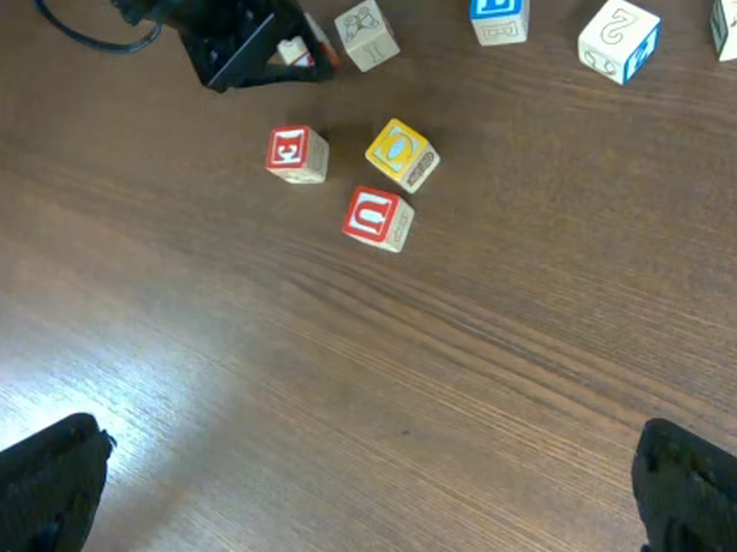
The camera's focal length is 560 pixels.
If you cut the photo vertically between the pale block at 621,36 and the red-faced block at 381,215, would the red-faced block at 381,215 be on the right-hand piece?
A: yes
B: no
B

Mirror the photo across its vertical centre line. From the pale block at 621,36, which way is the red-faced block at 381,215 now, left or right?
A: left
B: right
B

